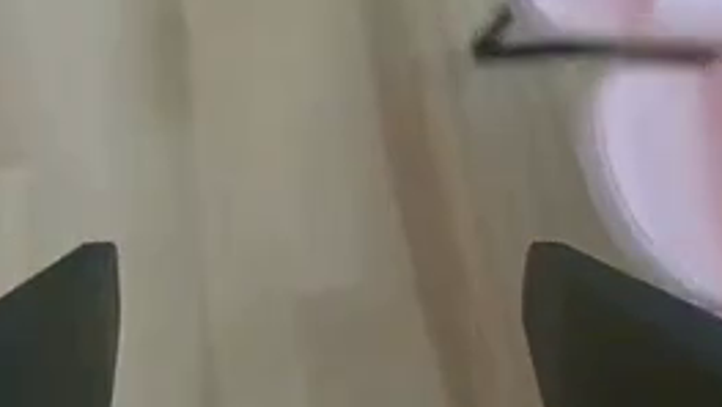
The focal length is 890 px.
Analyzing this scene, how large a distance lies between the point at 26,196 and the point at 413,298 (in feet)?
0.704

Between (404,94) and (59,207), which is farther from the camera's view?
(404,94)

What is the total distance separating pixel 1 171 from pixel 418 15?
0.266 m

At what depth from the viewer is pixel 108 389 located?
0.101 metres

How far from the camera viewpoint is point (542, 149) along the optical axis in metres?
0.547

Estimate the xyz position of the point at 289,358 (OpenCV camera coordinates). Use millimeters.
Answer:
(-39, 80, 470)

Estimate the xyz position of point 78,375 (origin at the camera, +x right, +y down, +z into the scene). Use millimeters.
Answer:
(-27, 16, 84)

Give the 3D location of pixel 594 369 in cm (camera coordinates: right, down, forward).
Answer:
(2.3, 1.6, 9.5)

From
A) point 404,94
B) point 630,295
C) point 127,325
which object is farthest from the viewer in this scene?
point 404,94

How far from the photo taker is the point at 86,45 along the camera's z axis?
0.488 meters

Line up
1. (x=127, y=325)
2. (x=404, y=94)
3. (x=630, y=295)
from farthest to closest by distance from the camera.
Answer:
(x=404, y=94), (x=127, y=325), (x=630, y=295)

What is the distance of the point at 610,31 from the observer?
36.7 centimetres

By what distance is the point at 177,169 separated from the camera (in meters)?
0.482

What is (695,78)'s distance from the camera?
35.7 centimetres

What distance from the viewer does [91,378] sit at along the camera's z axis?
91mm

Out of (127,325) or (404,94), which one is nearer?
(127,325)

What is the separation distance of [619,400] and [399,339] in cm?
40.1

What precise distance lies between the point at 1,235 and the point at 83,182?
50mm

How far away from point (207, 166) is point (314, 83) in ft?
0.270

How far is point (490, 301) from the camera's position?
1.673ft

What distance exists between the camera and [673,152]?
1.153 feet

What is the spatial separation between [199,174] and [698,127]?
0.254 metres
